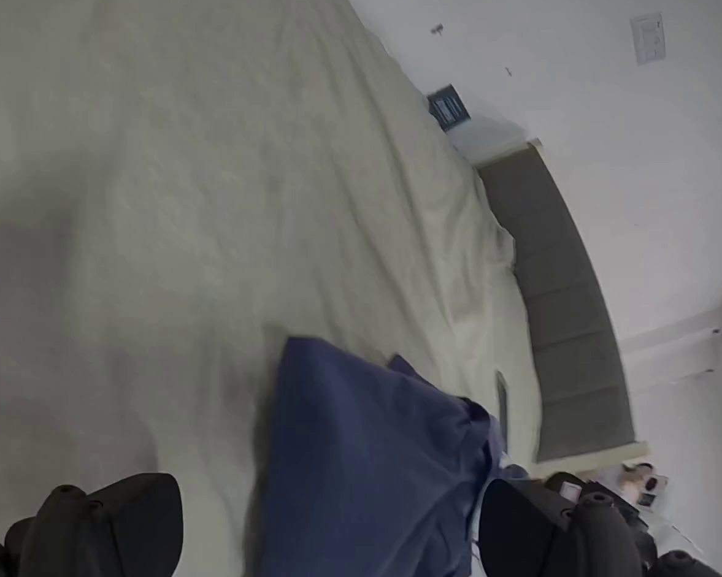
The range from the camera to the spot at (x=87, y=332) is 0.10 m.
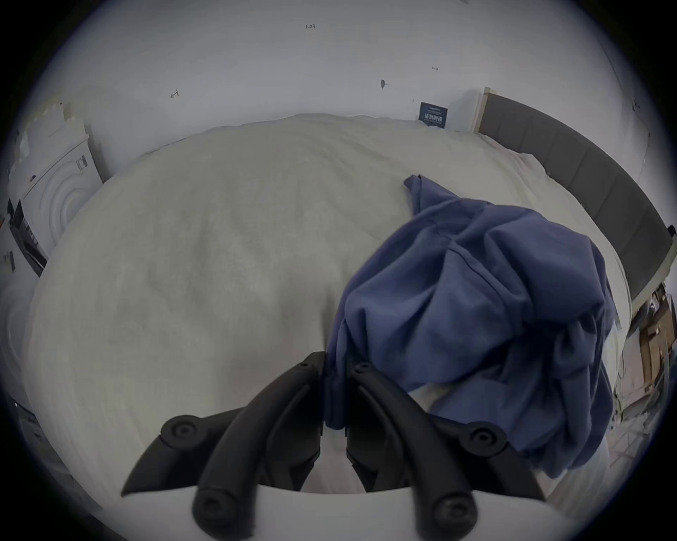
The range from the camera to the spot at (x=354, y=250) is 0.17 m.
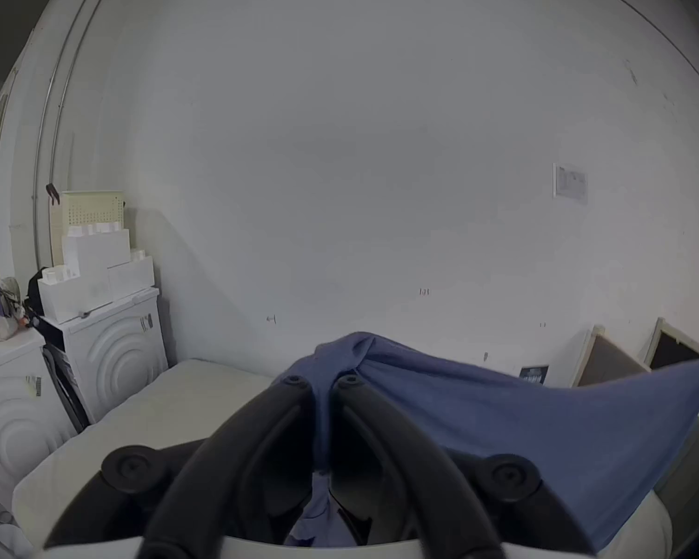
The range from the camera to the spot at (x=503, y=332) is 1.04 m.
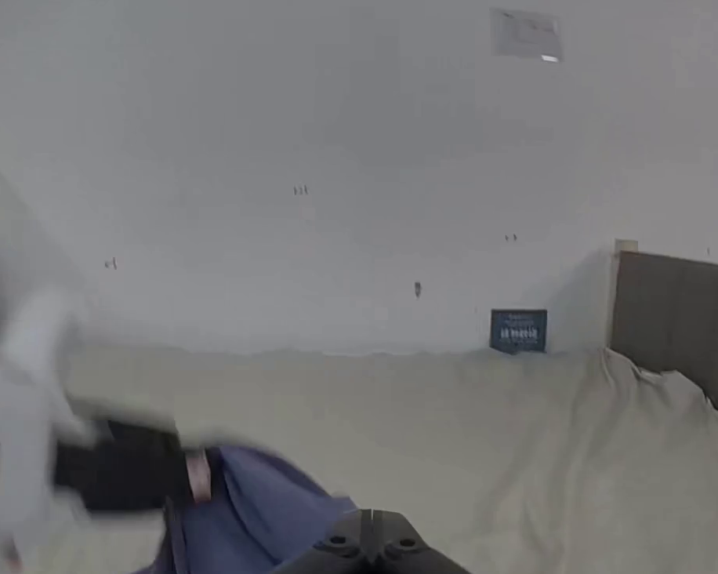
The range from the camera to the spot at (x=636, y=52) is 1.14 m.
